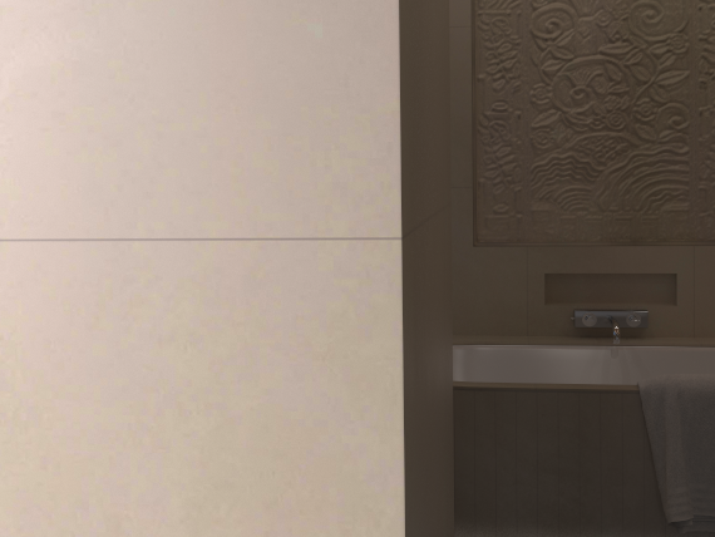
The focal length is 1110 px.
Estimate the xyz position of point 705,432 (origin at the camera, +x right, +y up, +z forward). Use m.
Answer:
(1.03, -0.48, 3.36)

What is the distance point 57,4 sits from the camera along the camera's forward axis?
85 centimetres

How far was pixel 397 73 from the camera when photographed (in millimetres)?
824

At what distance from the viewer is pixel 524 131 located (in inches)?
175

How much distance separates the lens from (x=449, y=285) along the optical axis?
5.14 feet

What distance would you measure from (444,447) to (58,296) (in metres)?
0.67

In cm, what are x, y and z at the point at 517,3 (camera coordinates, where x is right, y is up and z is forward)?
(64, 106, 440)

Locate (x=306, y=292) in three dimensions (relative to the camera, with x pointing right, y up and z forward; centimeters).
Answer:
(-4, -2, 85)

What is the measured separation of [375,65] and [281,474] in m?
0.32

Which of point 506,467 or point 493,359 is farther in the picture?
point 493,359

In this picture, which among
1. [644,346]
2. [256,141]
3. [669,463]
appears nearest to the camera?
[256,141]

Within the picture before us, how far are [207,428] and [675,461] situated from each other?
2691mm

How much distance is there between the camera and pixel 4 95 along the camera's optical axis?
2.84 feet

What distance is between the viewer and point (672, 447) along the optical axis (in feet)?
10.9

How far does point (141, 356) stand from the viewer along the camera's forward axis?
2.85 ft

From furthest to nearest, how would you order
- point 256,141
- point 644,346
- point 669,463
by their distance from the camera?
point 644,346 → point 669,463 → point 256,141

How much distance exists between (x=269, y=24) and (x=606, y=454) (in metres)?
2.83

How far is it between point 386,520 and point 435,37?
0.62 metres

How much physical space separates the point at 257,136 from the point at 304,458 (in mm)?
249

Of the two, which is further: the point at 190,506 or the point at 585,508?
the point at 585,508

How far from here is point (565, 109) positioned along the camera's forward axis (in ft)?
14.5

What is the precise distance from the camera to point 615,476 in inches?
136

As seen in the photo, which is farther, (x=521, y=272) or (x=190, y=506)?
(x=521, y=272)
